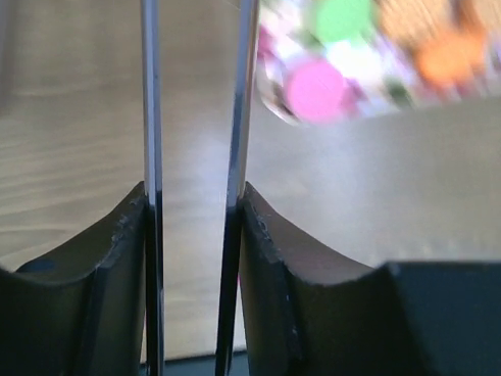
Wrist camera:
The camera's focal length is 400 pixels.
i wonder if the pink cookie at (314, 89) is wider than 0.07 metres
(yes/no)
no

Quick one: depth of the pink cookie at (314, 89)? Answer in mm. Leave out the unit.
274

